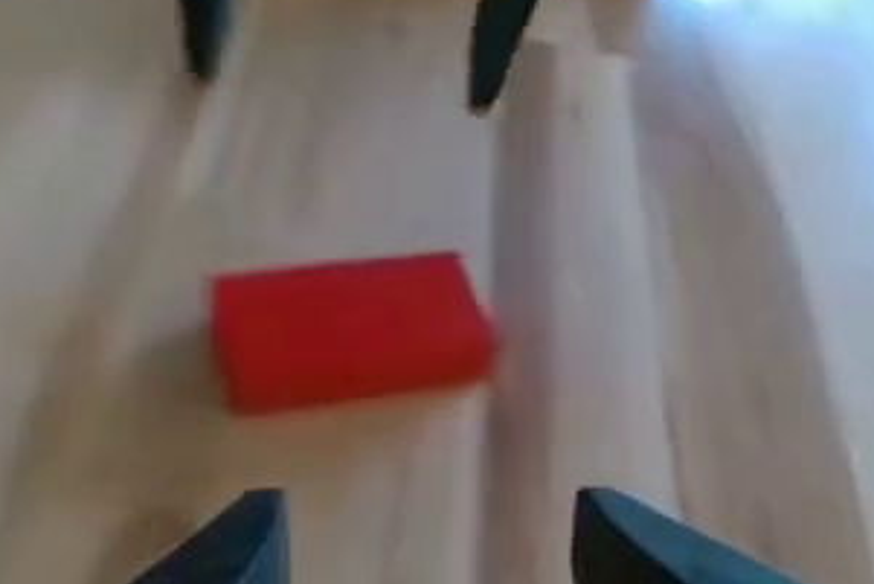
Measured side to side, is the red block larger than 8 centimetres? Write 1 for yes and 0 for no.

0

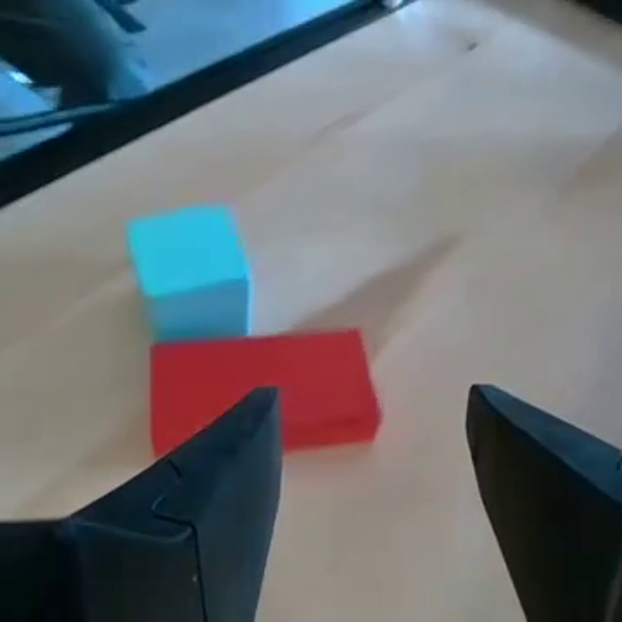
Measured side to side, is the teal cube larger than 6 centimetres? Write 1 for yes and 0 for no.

0

